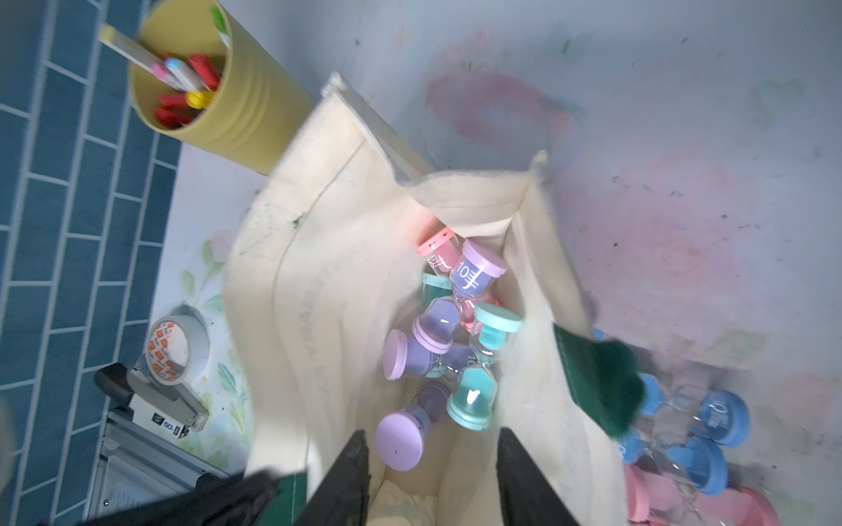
Q: What's the vertical misalignment between the gripper heading and the canvas bag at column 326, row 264, seen in the wrist cam?
A: 0.006 meters up relative to the gripper axis.
Q: The canvas bag is on the left or the right of the end effector?
A: From what I can see, left.
Q: What's the remaining forward stroke to the canvas bag?
A: Approx. 0.109 meters.
